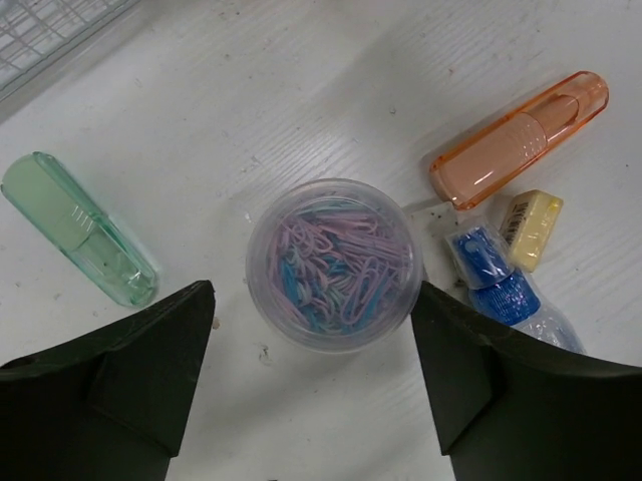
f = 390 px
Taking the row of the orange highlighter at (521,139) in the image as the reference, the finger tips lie below it.
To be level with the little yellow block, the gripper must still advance 23 millimeters.
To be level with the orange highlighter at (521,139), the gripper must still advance 59 millimeters.
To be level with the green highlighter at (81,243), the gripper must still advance 31 millimeters.
